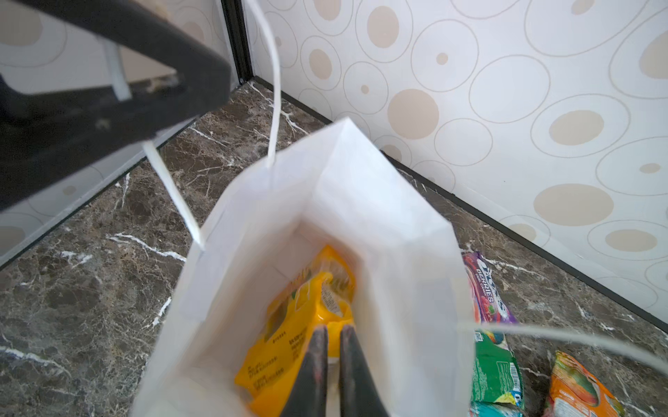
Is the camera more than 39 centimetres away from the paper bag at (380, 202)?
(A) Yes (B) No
(B) No
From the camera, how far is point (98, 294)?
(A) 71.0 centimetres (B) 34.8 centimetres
(B) 34.8 centimetres
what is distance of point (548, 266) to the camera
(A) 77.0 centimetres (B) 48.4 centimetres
(B) 48.4 centimetres
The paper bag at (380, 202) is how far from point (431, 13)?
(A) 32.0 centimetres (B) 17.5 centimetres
(A) 32.0 centimetres
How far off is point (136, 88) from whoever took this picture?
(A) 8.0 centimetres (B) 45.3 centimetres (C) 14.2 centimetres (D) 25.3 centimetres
(A) 8.0 centimetres
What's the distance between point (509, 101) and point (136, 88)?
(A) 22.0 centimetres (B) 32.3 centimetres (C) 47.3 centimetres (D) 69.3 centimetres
(C) 47.3 centimetres
